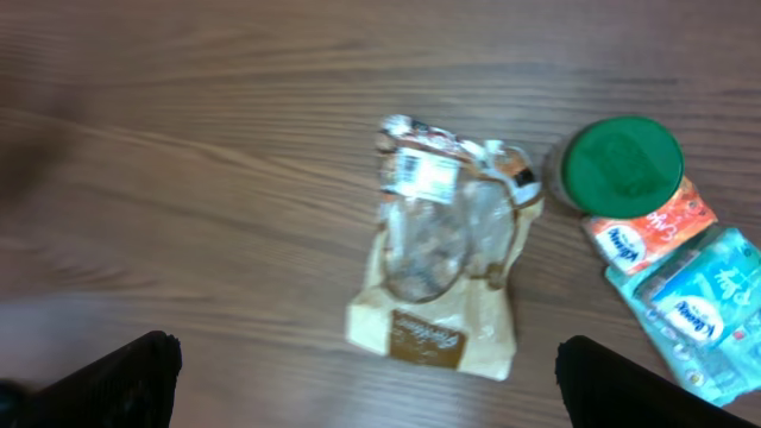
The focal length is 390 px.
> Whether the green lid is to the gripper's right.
yep
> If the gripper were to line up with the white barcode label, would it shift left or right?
Right, that's it.
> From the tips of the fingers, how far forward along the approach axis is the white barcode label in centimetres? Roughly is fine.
23 cm along the approach axis.
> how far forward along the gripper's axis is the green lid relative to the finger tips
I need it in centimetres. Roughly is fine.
Around 16 cm forward.
